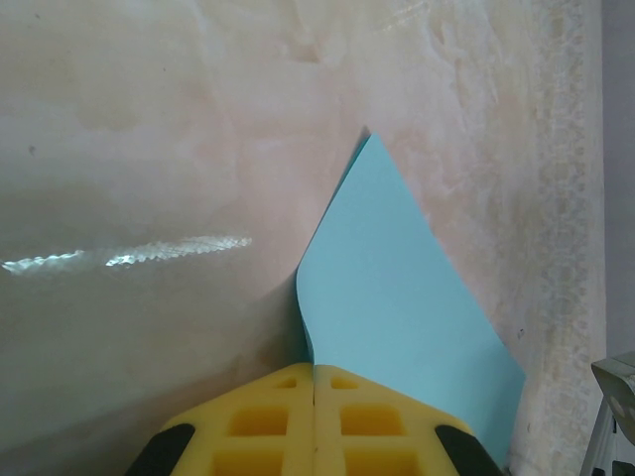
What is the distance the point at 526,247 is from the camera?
10.09 inches

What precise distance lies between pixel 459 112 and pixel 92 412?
17.4 centimetres

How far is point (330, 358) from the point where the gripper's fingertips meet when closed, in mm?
16

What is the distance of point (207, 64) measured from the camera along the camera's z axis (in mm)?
80

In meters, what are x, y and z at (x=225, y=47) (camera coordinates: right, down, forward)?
(-0.018, -0.042, 0.083)

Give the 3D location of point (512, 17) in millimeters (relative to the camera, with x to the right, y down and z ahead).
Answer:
(123, -136, 235)

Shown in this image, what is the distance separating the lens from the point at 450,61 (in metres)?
0.17

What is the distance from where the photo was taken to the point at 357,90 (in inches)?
4.65

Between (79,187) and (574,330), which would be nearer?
(79,187)

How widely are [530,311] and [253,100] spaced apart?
0.25m

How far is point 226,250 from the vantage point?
0.08 meters

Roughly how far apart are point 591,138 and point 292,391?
1.783ft

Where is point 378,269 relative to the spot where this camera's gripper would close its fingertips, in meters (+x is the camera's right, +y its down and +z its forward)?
(0.021, -0.025, 0.032)

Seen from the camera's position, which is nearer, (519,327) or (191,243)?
(191,243)

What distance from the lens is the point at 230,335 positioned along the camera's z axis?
8.5 cm

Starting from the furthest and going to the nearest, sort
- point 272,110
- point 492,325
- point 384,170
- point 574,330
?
point 574,330 → point 492,325 → point 384,170 → point 272,110

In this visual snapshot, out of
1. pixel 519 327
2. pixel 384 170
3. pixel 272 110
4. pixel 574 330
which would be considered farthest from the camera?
pixel 574 330

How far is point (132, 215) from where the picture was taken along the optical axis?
6.9 cm

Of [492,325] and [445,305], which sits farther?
[492,325]

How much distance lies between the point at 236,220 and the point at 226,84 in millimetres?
29

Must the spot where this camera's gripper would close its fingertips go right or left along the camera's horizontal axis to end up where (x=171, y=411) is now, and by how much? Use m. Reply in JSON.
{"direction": "left", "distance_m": 0.028}

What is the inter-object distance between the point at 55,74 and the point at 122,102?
1.0cm

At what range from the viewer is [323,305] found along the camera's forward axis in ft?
0.35

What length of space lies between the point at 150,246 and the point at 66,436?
1.31 inches

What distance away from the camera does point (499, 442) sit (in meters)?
0.21

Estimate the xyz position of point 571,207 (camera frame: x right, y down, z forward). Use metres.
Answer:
(0.254, -0.033, 0.376)

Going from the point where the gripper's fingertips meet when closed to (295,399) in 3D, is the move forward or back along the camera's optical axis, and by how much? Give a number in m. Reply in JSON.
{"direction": "back", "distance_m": 0.022}
